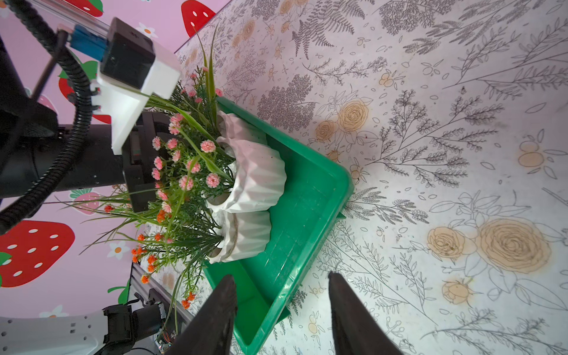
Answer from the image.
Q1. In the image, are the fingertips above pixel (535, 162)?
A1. no

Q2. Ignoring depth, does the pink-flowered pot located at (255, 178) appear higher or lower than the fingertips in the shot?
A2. higher

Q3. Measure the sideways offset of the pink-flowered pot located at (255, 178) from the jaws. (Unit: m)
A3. 0.030 m to the left

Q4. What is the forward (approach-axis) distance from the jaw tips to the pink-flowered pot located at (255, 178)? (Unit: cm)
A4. approximately 13.6 cm

